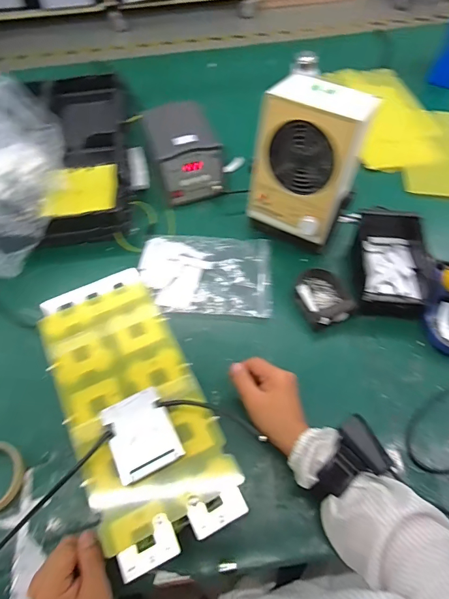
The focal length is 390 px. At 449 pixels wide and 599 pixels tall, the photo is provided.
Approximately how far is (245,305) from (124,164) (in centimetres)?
42.4

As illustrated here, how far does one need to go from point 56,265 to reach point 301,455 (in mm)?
516

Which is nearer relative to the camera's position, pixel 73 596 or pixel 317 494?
pixel 73 596

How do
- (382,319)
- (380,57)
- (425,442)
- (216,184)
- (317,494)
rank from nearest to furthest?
(317,494)
(425,442)
(382,319)
(216,184)
(380,57)

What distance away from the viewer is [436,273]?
0.59 meters

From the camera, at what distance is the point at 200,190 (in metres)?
0.75

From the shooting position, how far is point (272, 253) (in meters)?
0.69

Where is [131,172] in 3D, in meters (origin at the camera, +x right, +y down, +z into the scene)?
(-0.197, -0.269, 0.817)

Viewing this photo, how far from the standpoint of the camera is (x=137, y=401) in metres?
0.41

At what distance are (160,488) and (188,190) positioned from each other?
551mm

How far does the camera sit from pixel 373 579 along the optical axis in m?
0.40

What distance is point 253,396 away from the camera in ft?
1.63

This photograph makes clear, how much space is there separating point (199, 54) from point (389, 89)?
1.670 ft

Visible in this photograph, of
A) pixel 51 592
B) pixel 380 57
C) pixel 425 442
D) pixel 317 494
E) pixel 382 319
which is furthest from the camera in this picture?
pixel 380 57

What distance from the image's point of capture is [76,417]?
40.9cm

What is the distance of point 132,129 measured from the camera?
811mm

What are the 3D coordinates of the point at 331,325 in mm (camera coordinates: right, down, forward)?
(170, 42, 610)

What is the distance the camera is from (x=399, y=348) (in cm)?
60.0

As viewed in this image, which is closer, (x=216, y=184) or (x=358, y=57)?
(x=216, y=184)

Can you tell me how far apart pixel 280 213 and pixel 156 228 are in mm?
240

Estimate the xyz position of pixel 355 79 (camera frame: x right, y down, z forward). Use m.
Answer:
(0.321, -0.541, 0.946)

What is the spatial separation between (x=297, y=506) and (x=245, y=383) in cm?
16.2

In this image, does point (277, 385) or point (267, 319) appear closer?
point (277, 385)
